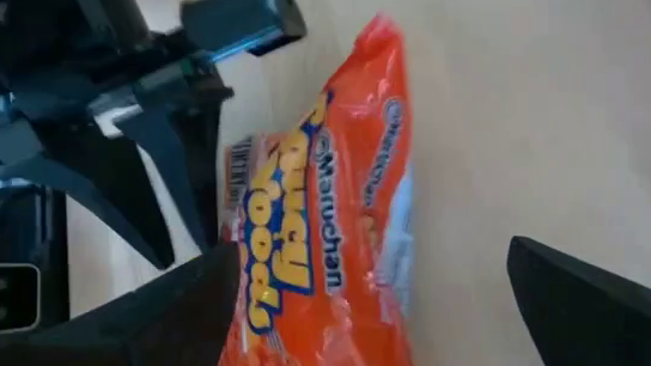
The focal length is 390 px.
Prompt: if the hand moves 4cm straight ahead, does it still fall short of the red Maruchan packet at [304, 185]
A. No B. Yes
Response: A.

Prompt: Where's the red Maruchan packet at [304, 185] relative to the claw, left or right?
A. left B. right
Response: A.

